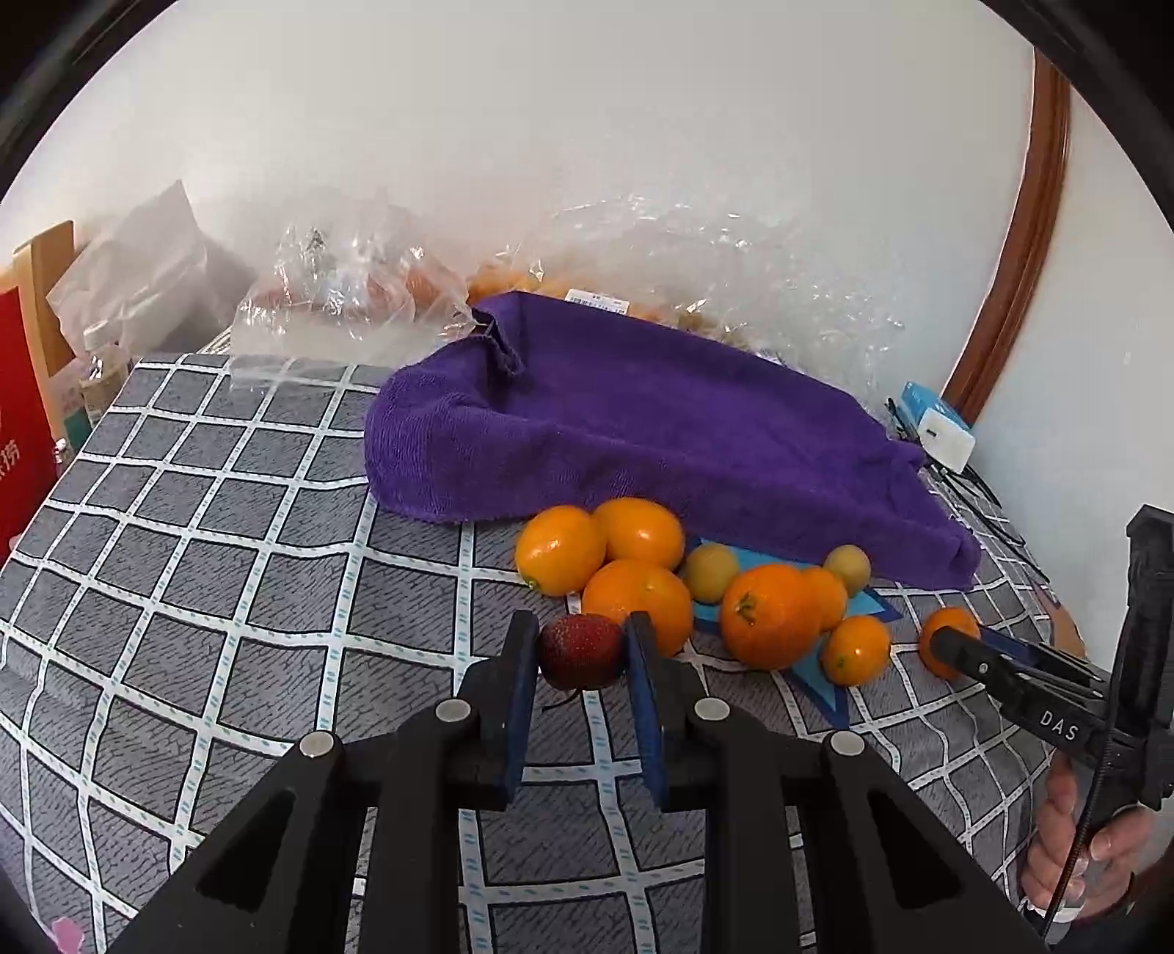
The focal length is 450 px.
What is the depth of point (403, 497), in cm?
17.0
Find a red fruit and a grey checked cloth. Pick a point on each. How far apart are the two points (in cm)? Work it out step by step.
Red fruit: at (580, 650), depth ≈ 10.7 cm
Grey checked cloth: at (210, 594), depth ≈ 12.2 cm
Difference across the image ≈ 13.6 cm
Depth difference = 12.2 − 10.7 = 1.5 cm
Distance = √(difference across the image² + depth difference²) = √(13.6² + 1.5²) = 13.7 cm
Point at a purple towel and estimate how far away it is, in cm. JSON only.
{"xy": [580, 405], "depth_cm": 27.2}
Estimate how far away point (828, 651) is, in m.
0.163
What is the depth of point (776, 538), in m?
0.211
